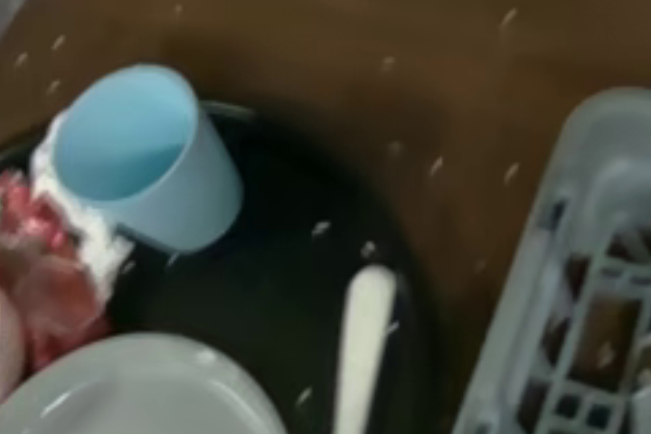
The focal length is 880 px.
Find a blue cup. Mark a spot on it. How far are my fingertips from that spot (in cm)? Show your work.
Where the fingertips would meet: pixel (389, 432), depth ≈ 9.5 cm
Blue cup: pixel (172, 174), depth ≈ 41.3 cm
Forward = object depth - fingertip depth = 41.3 - 9.5 = 31.8 cm
Right of the fingertips ≈ -10.2 cm
Down from the fingertips ≈ -0.4 cm
Straight-line distance = √(forward² + right² + down²) = √(31.8² + (-10.2)² + (-0.4)²) = 33.4 cm
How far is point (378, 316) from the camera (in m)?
0.43
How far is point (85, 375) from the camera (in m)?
0.44
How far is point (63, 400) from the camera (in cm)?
44.2
